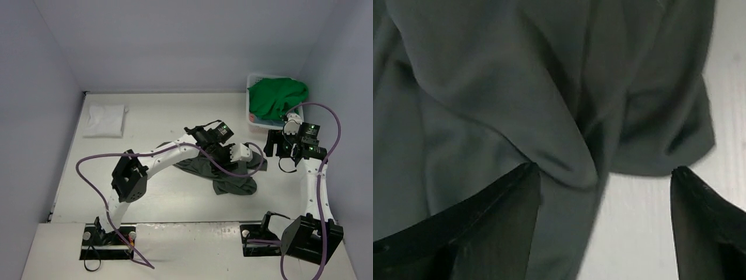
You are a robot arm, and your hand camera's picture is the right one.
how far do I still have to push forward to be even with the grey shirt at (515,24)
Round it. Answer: Approx. 0.06 m
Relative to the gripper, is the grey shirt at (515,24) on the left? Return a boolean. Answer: True
